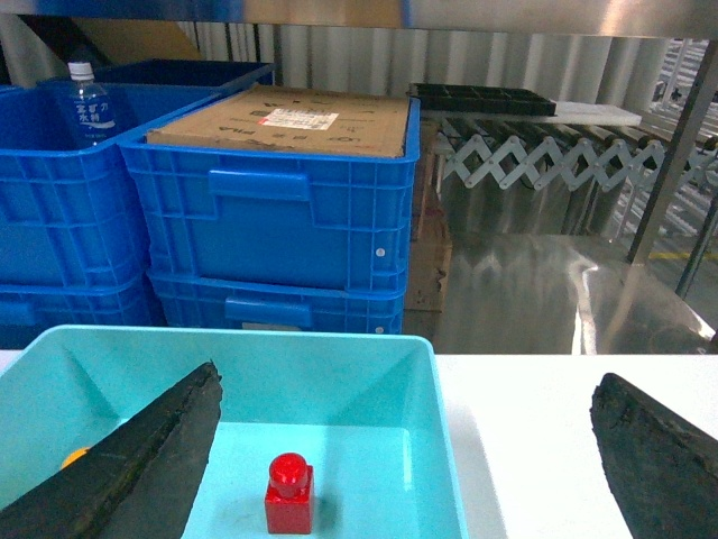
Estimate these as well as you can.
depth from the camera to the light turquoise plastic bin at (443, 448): 28 centimetres.
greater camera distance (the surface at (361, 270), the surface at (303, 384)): The surface at (361, 270).
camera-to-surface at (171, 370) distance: 39 centimetres.
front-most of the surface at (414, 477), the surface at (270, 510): The surface at (270, 510).
